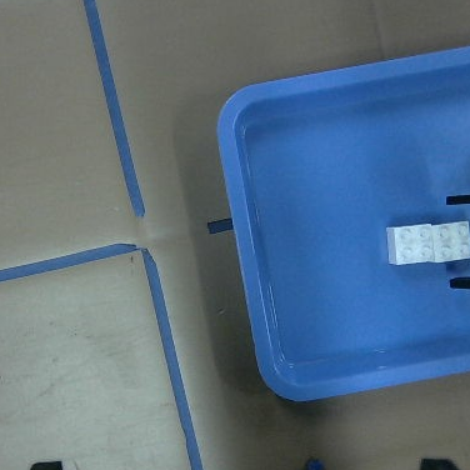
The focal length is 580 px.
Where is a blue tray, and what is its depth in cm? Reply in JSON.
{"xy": [341, 155], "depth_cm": 50.4}
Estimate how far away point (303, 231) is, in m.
0.507
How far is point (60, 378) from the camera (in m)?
0.512
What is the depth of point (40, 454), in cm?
51.5
